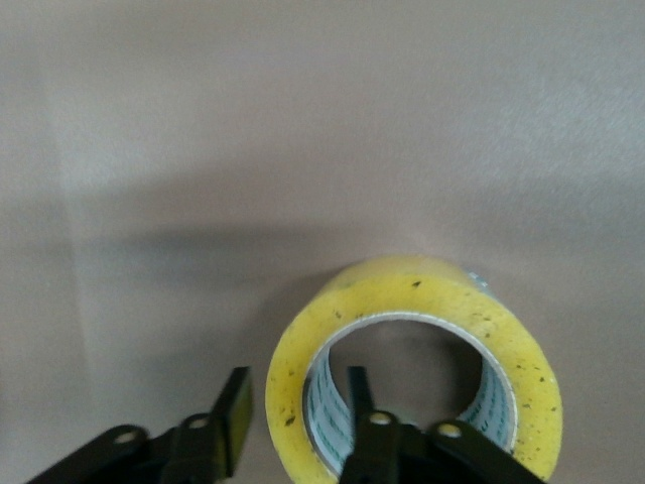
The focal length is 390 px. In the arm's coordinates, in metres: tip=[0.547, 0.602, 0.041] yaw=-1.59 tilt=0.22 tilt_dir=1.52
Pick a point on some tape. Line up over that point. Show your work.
Tape: at (516, 407)
Going straight down, the gripper lands at: (299, 385)
Offset right in the image ≈ 0.084 m
Offset up in the image ≈ 0.001 m
Image right, in the arm's axes = (cos(yaw), sin(yaw)) = (cos(-1.59), sin(-1.59)) = (-0.019, -1.000)
Image up, in the arm's axes = (-sin(yaw), cos(yaw)) = (1.000, -0.019)
Move = offset right × image right + offset up × image up = 0.084 × (-0.019, -1.000) + 0.001 × (1.000, -0.019) = (-0.001, -0.084) m
Target = tip + move = (0.547, 0.602) + (-0.001, -0.084) = (0.546, 0.518) m
Length of the move = √((-0.001)² + (-0.084)²) = 0.084 m
Lined up before the move (within 0.02 m)? 0.084 ≥ 0.02, so no
